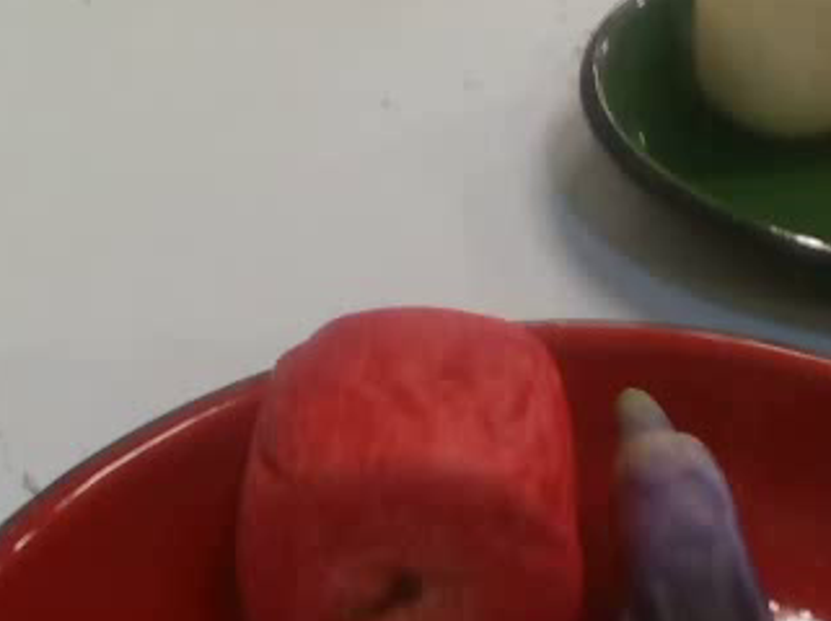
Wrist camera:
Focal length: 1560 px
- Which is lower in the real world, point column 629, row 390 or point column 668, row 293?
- Point column 668, row 293.
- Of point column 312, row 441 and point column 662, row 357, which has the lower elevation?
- Point column 662, row 357.
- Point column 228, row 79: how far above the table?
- 0.0 inches.
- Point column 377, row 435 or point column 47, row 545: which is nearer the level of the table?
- Point column 47, row 545.
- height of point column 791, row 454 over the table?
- 0.8 inches.
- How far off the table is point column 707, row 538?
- 1.5 inches.
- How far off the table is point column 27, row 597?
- 1.2 inches.
